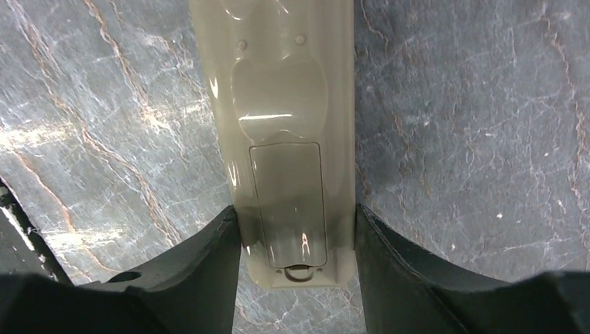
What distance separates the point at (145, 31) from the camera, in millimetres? 118 mm.
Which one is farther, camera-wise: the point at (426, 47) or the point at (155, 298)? The point at (426, 47).
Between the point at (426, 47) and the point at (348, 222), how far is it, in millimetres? 71 mm.
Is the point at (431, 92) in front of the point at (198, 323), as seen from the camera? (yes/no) No.
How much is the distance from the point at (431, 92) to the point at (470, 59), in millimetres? 17 mm.
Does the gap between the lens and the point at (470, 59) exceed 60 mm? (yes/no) Yes.
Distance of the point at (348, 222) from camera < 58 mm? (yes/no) No.
